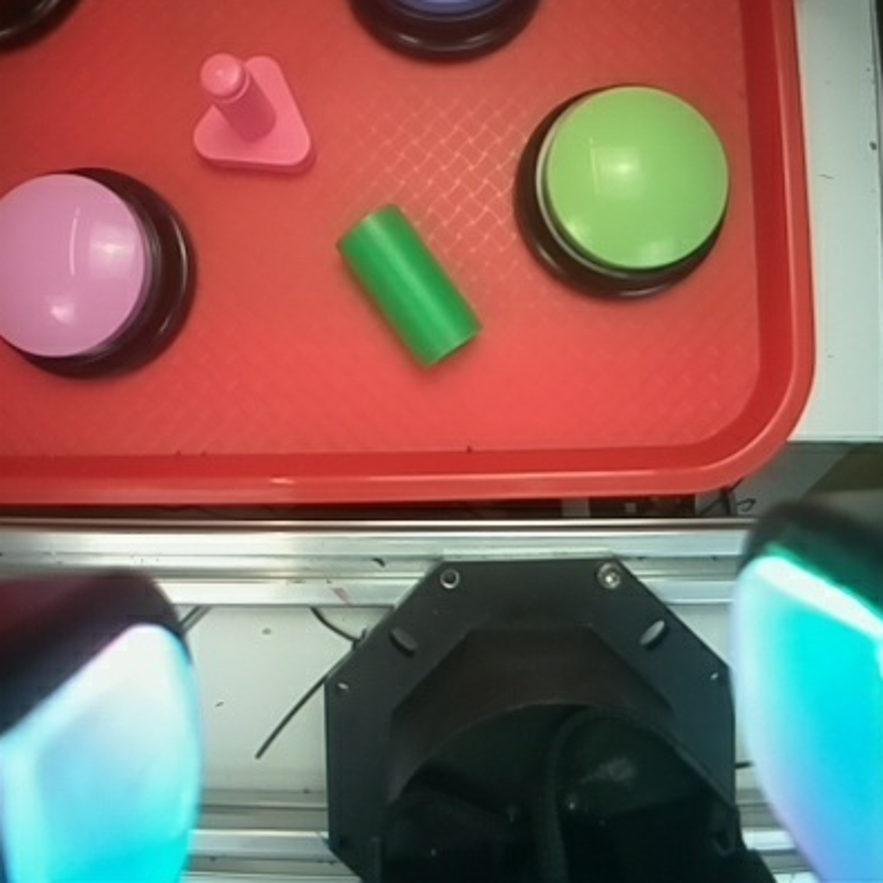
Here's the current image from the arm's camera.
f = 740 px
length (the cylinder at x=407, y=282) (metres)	0.06
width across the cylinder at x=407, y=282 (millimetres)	28
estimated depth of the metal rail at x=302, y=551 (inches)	11
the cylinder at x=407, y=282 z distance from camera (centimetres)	27
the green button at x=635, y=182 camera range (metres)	0.27
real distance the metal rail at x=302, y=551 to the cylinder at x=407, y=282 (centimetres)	11
